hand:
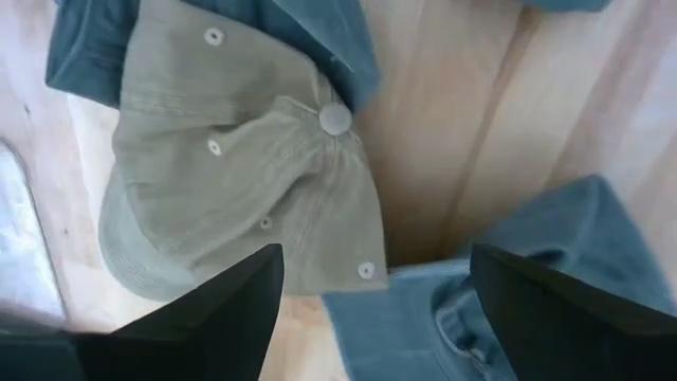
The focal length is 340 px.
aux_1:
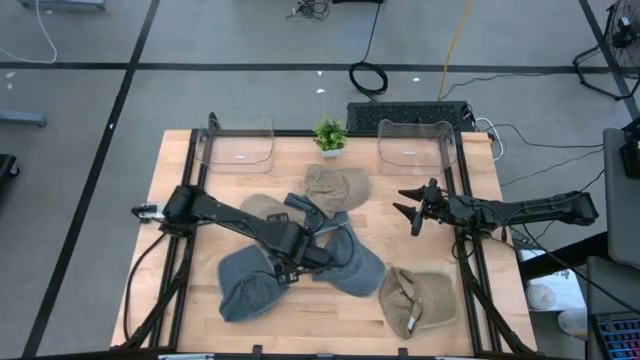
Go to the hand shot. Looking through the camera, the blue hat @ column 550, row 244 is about 15.5cm away.
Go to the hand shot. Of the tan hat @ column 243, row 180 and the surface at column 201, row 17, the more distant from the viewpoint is the tan hat @ column 243, row 180.
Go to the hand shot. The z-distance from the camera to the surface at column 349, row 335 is 26.3cm.
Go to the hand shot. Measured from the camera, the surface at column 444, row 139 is 20.5cm away.
